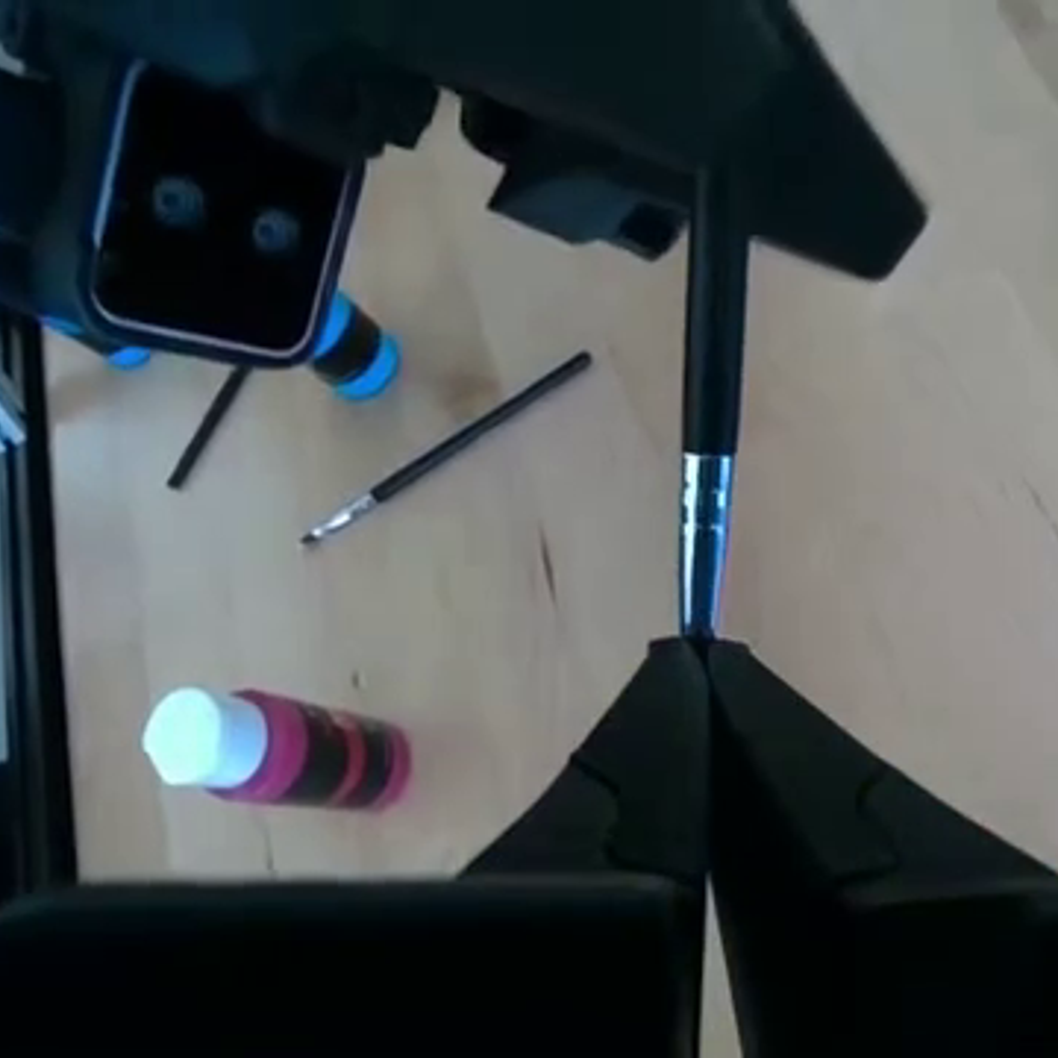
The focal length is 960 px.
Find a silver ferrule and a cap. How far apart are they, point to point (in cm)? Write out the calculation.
Silver ferrule: at (709, 468), depth ≈ 10.4 cm
Cap: at (204, 733), depth ≈ 26.6 cm
Difference in the image plane ≈ 14.1 cm
Depth difference = 26.6 − 10.4 = 16.2 cm
Straight-line distance = √(difference in the image plane² + depth difference²) = √(14.1² + 16.2²) = 21.5 cm
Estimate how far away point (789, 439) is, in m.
0.342
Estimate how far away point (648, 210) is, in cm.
20.4
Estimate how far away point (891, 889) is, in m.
0.056
